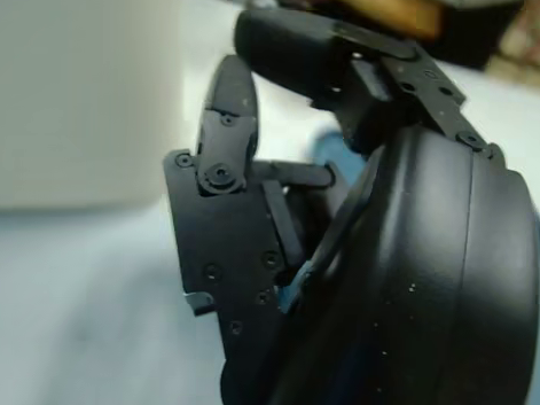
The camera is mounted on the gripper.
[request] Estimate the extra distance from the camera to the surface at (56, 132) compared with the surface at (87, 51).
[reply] about 2.1 cm
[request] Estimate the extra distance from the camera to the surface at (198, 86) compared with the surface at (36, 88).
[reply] about 13.1 cm
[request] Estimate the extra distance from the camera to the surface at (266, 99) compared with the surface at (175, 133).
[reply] about 8.3 cm
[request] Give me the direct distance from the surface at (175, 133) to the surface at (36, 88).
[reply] about 7.0 cm
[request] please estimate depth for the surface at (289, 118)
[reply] about 26.8 cm
